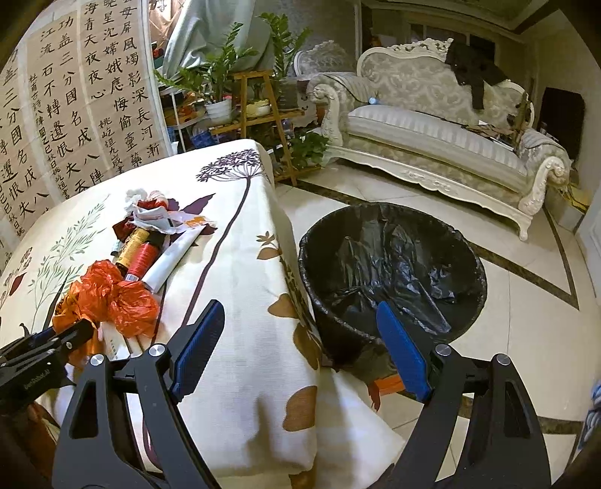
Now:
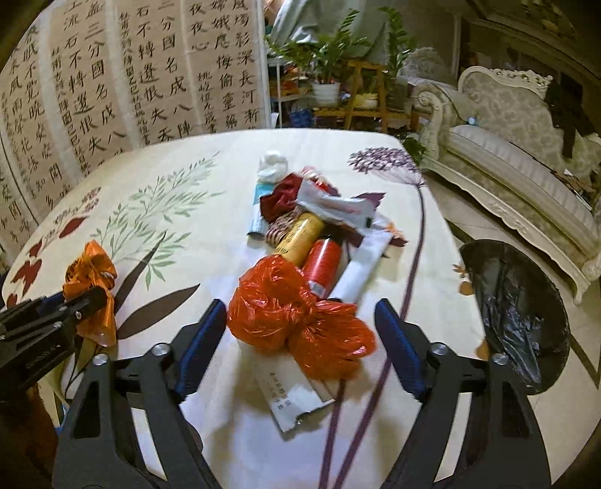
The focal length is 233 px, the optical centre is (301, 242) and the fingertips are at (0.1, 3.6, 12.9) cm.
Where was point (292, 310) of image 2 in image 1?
[102, 289]
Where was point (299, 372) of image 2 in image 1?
[119, 334]
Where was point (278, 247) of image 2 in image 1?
[119, 257]
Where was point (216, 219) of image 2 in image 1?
[98, 250]
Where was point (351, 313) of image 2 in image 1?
[141, 286]
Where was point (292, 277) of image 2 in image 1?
[104, 269]
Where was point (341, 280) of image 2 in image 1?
[149, 270]
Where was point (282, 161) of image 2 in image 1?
[137, 193]
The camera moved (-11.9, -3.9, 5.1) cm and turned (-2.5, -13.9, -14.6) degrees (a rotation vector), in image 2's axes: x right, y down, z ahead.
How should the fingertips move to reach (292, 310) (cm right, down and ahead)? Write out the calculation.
In image 1: (102, 289)
Lens distortion: too large to triangulate
Depth ~ 11.1 cm
Right of the camera = (x - centre x) * depth / focal length = (292 - 301) * 11.1 / 233 = -0.4 cm
Down from the camera = (y - centre y) * depth / focal length = (310 - 242) * 11.1 / 233 = 3.2 cm
Offset = (right, down, depth) - fingertips = (-0.4, 3.2, 11.1) - (0.1, 3.6, 12.9) = (-0.5, -0.4, -1.8) cm
Would closing now pinch that exact spot? yes
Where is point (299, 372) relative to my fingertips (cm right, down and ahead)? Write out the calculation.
In image 1: (119, 334)
Lens distortion: too large to triangulate
Depth ~ 11.5 cm
Right of the camera ~ -0.1 cm
Down from the camera ~ 7.2 cm
Offset = (right, down, depth) - fingertips = (-0.1, 7.2, 11.5) - (0.1, 3.6, 12.9) = (-0.2, 3.6, -1.4) cm
Would closing now pinch that exact spot? no
